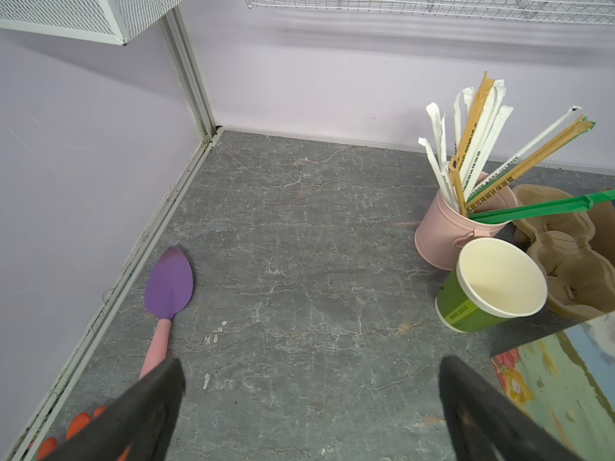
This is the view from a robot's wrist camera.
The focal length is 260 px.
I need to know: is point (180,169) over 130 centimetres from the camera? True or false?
false

